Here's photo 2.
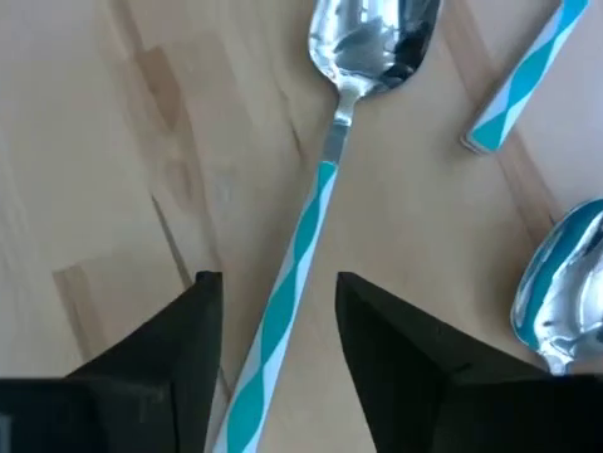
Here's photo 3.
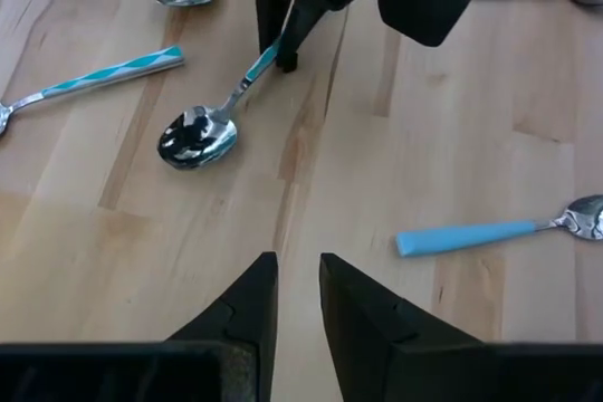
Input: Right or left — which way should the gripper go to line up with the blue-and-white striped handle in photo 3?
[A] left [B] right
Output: [A] left
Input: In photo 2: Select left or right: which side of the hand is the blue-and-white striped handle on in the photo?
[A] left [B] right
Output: [B] right
